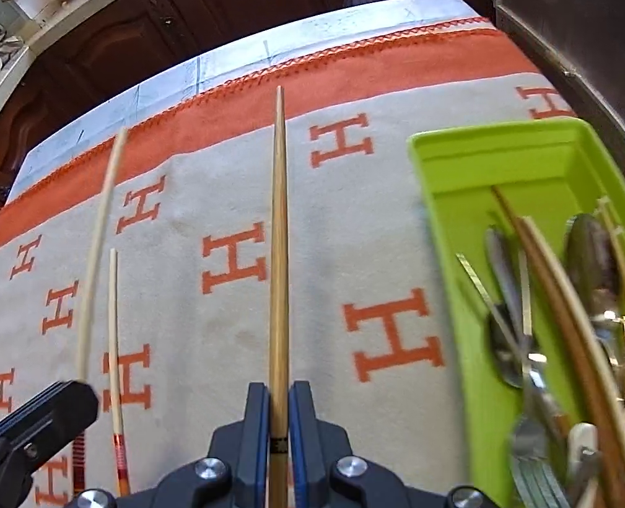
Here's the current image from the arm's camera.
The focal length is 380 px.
(1) Could you estimate how far the lime-green plastic cutlery tray at 462,264 is from the camera? (in millimetres)
Solution: 197 mm.
(2) Could you estimate how far the spot at 92,122 is from the camera? (in millimetres)
Solution: 432 mm.
(3) Could you estimate how far the spot at 494,165 is from the camera? (in millimetres)
Solution: 205 mm.
(4) Could you estimate how far the spot at 86,131 is from the camera? (in millimetres)
Solution: 425 mm.
(5) Could you estimate how far the spot at 508,471 is from the camera? (in millimetres)
Solution: 142 mm.
(6) Could you estimate how far the spot at 48,95 is from the camera? (in millimetres)
Solution: 686 mm.
(7) Which of these is closer to the viewer: the spot at 318,173 or the spot at 316,314?
Solution: The spot at 316,314.
(8) Distance between the spot at 86,131 and the lime-green plastic cutlery tray at 462,264 please
(in millimetres)
Solution: 476 mm.
